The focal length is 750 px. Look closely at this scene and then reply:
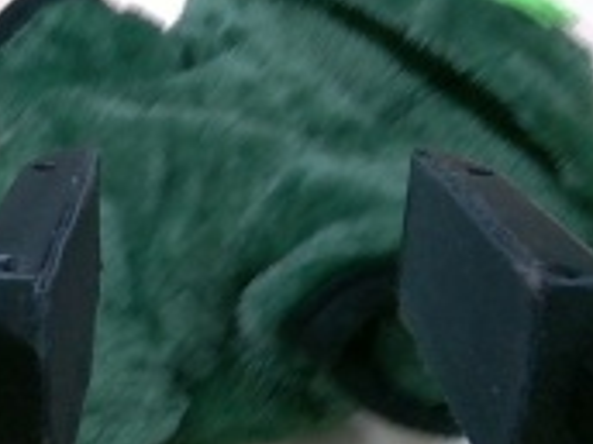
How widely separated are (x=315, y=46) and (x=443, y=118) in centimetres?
4.5

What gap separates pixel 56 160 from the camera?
0.298ft

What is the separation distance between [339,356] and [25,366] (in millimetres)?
86

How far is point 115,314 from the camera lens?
15.3 centimetres

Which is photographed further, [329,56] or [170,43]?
[329,56]

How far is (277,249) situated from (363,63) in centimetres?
10.0

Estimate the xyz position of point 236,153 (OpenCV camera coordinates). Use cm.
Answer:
(-1.3, -1.4, 15.5)

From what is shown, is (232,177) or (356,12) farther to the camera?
(356,12)

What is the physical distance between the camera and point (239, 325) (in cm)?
15.5

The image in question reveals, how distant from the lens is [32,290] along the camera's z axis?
0.07m

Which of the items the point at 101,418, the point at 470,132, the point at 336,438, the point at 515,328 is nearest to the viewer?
the point at 515,328

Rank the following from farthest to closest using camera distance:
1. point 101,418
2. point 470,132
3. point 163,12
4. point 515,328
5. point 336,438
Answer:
1. point 163,12
2. point 470,132
3. point 336,438
4. point 101,418
5. point 515,328

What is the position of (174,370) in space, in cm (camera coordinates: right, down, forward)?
(-2.6, 3.0, 15.6)

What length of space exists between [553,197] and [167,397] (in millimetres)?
106

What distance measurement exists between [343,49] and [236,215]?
98mm

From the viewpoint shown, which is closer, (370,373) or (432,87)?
(370,373)

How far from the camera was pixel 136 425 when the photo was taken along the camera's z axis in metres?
0.15

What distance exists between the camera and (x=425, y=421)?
0.495ft

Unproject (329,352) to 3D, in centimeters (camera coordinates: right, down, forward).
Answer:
(0.5, 2.4, 14.3)

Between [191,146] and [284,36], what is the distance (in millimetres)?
78

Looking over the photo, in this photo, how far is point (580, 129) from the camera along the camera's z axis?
18.6 cm

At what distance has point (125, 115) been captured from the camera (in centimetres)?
17.2

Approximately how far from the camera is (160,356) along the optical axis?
153 millimetres
